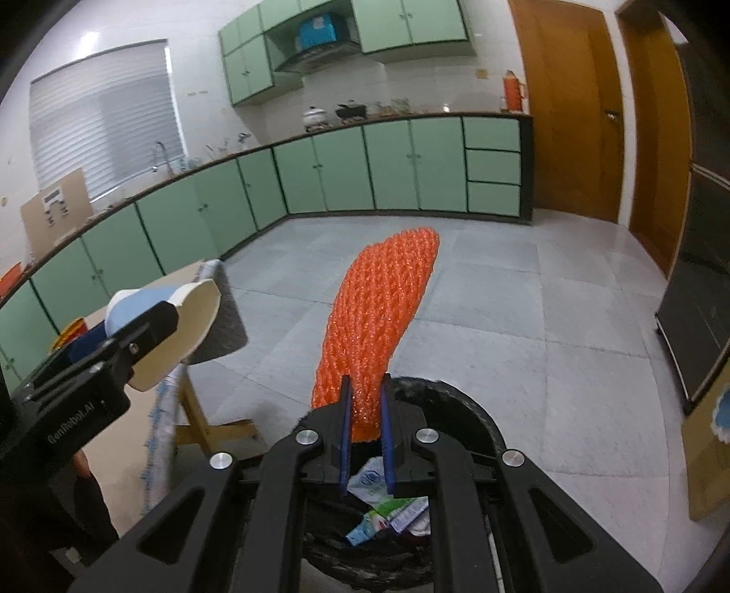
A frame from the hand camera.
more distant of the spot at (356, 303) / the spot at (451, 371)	The spot at (451, 371).
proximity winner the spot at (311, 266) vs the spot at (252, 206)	The spot at (311, 266).
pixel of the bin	(474, 411)
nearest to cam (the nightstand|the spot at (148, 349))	No nightstand in view.
